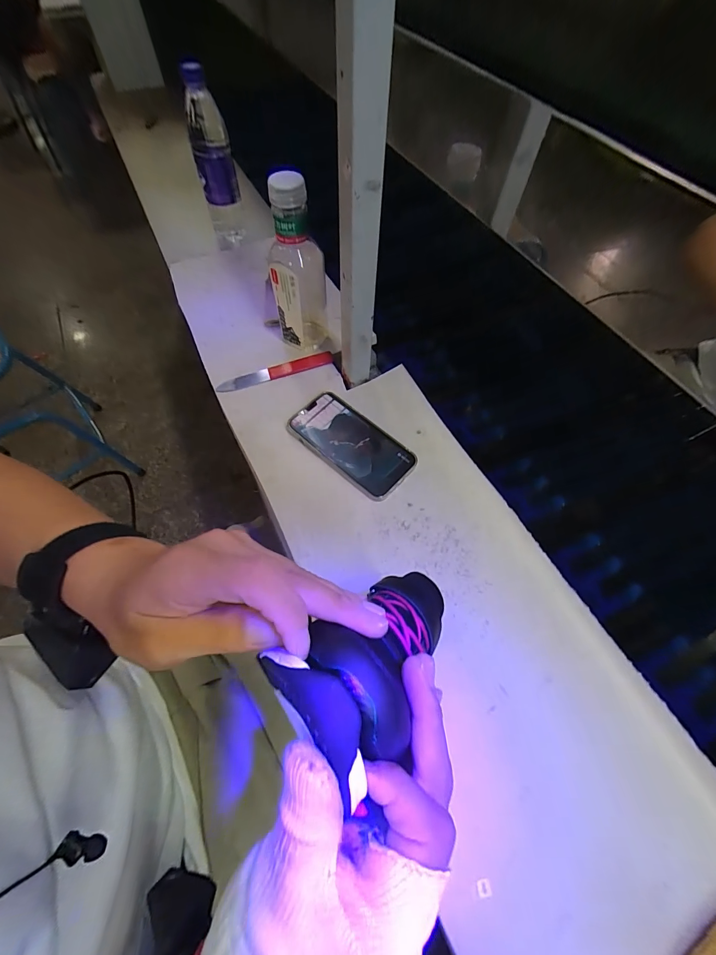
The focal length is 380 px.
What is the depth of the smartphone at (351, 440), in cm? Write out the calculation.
Opposite edges: (305, 406), (400, 483)
Physical span across the view ≈ 15.5 cm
Span in pixels = √((400 - 305)² + (483 - 406)²) = 122 px
Depth = focal length · physical span / span in pixels = 380 · 15.5 / 122 = 48.3 cm
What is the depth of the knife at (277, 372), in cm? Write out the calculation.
Opposite edges: (216, 391), (337, 355)
Physical span across the view ≈ 18.2 cm
Span in pixels = √((337 - 216)² + (391 - 355)²) = 126 px
Depth = focal length · physical span / span in pixels = 380 · 18.2 / 126 = 54.9 cm
